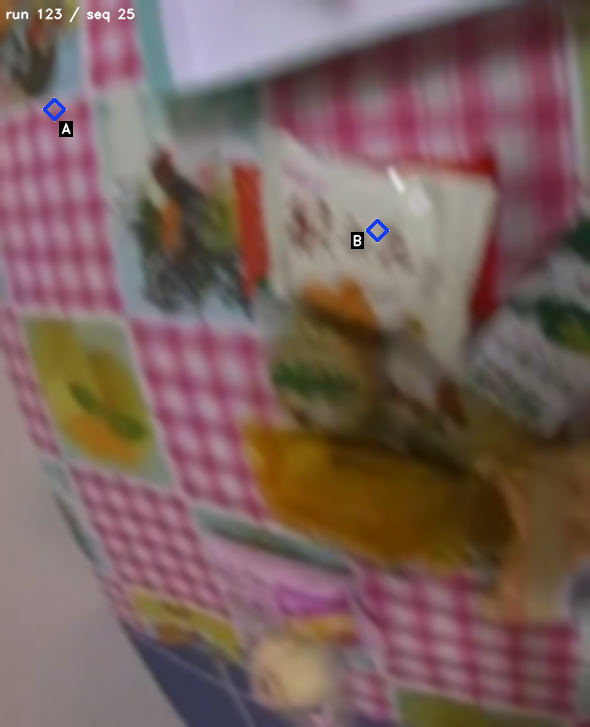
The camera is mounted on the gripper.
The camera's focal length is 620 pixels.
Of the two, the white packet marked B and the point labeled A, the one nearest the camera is the white packet marked B.
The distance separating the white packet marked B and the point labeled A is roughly 232 mm.
